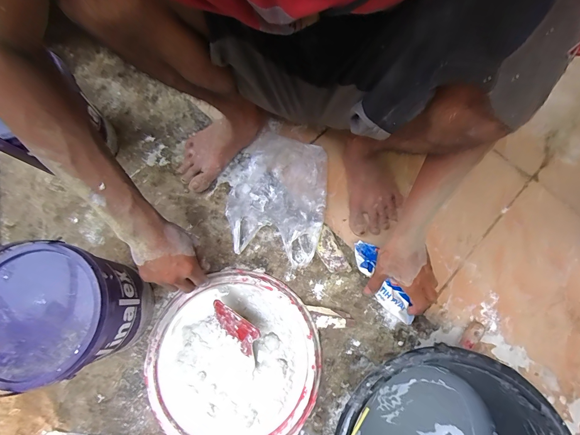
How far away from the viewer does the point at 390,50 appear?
0.891ft

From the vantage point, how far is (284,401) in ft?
1.705

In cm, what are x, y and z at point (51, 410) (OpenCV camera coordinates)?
(-43.4, 35.1, 54.5)

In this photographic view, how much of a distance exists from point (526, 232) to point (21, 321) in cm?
89.0

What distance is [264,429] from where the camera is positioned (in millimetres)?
505

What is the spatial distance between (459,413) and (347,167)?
468 mm

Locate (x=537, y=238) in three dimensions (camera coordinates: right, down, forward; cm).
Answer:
(51.6, 4.5, 62.4)

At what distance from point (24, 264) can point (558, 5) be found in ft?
2.025

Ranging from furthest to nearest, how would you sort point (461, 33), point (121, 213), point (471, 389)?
point (471, 389)
point (121, 213)
point (461, 33)

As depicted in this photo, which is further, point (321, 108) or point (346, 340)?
point (346, 340)

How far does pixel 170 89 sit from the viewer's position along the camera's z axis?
0.686 metres

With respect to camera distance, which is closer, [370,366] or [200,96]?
[200,96]

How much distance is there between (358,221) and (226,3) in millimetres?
428

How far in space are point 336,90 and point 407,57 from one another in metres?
0.183

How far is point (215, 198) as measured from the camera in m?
0.631

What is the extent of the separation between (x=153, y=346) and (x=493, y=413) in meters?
0.562

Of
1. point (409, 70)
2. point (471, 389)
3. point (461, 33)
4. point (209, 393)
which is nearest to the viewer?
point (461, 33)

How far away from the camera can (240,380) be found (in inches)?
20.66

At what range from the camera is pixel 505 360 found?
1.828ft

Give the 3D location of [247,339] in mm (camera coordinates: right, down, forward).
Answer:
(-70, 201, 493)

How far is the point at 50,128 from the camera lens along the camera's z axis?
32.0 centimetres

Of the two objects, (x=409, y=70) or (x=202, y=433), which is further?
(x=202, y=433)

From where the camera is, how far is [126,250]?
0.603m
